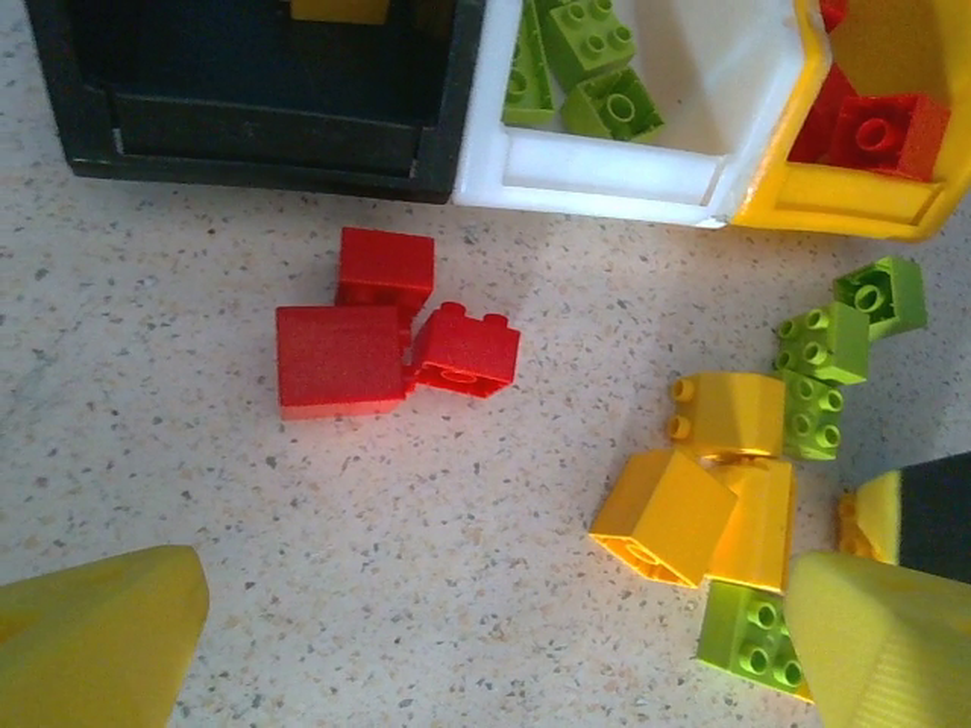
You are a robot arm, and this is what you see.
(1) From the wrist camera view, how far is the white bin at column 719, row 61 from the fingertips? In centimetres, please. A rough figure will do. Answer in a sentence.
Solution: Distance from the claw tips to the white bin at column 719, row 61 is estimated at 24cm.
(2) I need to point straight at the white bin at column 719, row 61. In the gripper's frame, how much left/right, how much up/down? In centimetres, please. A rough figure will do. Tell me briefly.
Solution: Shift 9cm to the right and 7cm up.
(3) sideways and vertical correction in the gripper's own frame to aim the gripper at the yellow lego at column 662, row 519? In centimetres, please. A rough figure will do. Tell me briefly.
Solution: Move the gripper 6cm to the right and 7cm down.
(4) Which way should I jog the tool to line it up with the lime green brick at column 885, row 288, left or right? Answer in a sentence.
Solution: The lime green brick at column 885, row 288 is positioned to the gripper's right.
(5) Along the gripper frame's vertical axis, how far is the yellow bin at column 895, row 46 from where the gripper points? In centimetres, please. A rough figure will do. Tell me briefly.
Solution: Move 8cm up.
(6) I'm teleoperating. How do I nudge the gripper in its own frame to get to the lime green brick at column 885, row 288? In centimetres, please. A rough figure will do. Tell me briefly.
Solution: It's 18cm to the right, 2cm down and 20cm forward.
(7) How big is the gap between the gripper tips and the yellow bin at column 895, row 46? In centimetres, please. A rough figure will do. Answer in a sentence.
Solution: The gap from the gripper tips to the yellow bin at column 895, row 46 is around 35cm.
